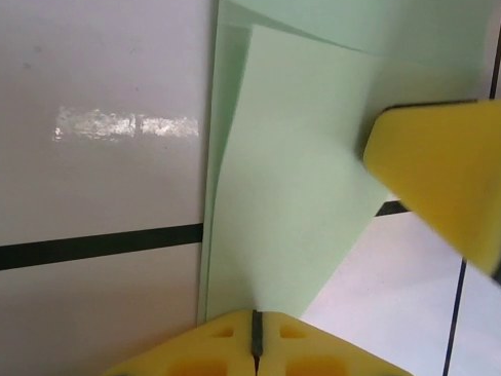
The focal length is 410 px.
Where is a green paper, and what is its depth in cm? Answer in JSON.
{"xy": [297, 194], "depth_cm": 9.6}
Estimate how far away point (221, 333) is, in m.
0.081
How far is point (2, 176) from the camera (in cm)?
6.1
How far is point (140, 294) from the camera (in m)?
0.078
